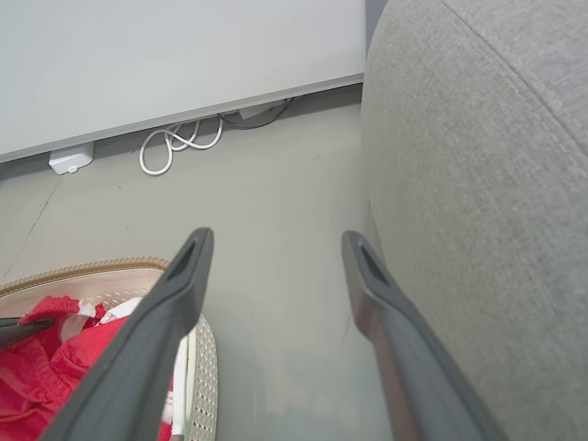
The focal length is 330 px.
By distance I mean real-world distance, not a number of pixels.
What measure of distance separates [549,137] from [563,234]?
0.130 ft

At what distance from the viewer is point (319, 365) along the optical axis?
395mm

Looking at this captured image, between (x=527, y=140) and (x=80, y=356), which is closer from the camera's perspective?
(x=527, y=140)

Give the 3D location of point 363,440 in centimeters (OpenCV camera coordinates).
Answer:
(7.5, 23.6, 34.2)

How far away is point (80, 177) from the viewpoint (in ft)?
2.293

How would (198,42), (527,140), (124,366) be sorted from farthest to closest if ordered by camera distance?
1. (198,42)
2. (527,140)
3. (124,366)

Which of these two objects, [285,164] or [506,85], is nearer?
[506,85]

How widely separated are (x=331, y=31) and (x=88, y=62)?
43.8 cm

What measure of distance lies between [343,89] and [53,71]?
0.584m

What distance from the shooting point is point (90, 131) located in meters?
0.661

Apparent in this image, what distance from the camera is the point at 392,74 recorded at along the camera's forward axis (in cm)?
24.8

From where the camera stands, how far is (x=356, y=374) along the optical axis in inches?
15.06

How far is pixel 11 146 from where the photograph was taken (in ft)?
2.189

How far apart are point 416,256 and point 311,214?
0.329m

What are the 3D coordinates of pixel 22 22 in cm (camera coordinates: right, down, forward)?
(-44.6, -32.7, 48.8)

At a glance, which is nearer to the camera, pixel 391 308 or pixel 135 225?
pixel 391 308

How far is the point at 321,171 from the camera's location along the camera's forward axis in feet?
1.957

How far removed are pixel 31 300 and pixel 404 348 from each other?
44.9 cm

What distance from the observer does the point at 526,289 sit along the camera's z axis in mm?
120

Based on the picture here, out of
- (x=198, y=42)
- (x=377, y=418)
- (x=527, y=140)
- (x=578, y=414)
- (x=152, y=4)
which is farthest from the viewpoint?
(x=198, y=42)

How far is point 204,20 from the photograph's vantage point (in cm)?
52.6

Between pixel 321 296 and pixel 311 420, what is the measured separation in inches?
5.91

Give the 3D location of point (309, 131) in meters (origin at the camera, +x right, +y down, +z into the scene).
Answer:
(0.031, -0.185, 0.671)
